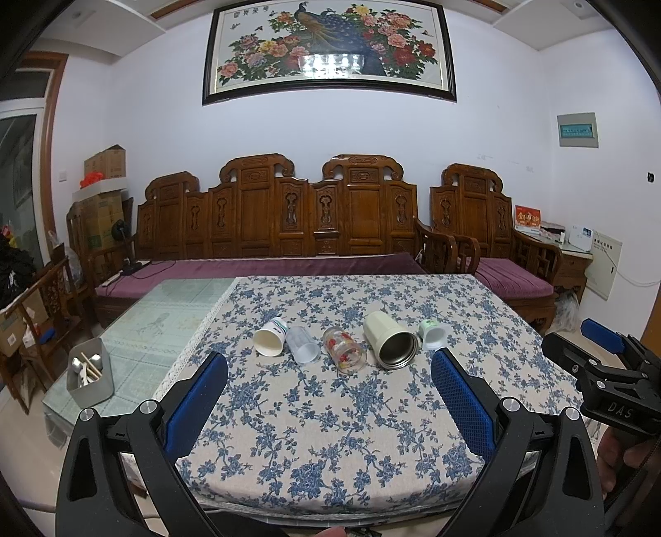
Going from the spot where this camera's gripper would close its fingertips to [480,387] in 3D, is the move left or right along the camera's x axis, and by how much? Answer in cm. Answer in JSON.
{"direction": "right", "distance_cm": 5.8}

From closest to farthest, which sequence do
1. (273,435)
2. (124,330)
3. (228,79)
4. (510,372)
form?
(273,435) < (510,372) < (124,330) < (228,79)

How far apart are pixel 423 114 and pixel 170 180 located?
189.1 centimetres

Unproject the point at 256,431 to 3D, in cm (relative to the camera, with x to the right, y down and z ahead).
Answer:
(-12.3, 25.2, 35.7)

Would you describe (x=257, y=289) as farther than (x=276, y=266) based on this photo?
No

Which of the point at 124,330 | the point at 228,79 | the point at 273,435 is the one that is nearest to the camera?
the point at 273,435

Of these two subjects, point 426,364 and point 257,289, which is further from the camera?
point 257,289

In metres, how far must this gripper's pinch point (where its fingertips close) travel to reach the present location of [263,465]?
0.311

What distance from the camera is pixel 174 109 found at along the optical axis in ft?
4.422

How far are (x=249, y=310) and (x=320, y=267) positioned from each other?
70.4 cm

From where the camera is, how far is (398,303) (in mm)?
772

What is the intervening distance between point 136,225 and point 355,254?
1816 millimetres

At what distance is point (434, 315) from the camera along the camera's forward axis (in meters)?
0.695

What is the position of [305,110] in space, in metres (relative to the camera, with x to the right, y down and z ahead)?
(-0.164, -1.130, 1.406)

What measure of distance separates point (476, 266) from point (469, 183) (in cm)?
81.7

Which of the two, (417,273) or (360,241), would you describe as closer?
(417,273)

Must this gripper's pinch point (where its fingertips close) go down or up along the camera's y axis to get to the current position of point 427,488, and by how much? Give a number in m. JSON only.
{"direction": "down", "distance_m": 0.261}

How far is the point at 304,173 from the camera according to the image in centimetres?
155.4

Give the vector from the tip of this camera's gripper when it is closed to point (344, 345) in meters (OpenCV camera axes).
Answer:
(0.029, 0.093, 0.356)

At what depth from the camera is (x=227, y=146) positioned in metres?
1.485

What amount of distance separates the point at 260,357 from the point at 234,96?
1.746 metres

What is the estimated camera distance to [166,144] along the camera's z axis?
145.1cm

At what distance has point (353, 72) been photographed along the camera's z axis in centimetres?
128.7

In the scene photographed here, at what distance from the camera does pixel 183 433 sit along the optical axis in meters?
0.065

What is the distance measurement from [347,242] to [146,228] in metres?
1.565

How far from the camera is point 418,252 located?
1.493 meters

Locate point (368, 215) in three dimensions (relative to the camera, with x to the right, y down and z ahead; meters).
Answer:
(0.242, -0.417, 1.570)
